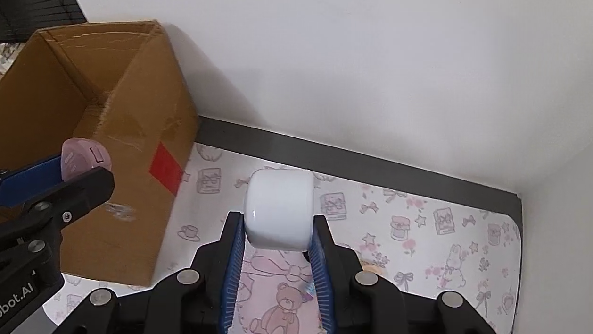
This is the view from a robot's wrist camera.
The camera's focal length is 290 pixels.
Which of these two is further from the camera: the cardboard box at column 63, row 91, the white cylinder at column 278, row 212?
The cardboard box
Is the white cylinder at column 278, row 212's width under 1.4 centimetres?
No
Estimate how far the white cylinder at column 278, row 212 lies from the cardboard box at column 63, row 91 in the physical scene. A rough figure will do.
0.52 metres
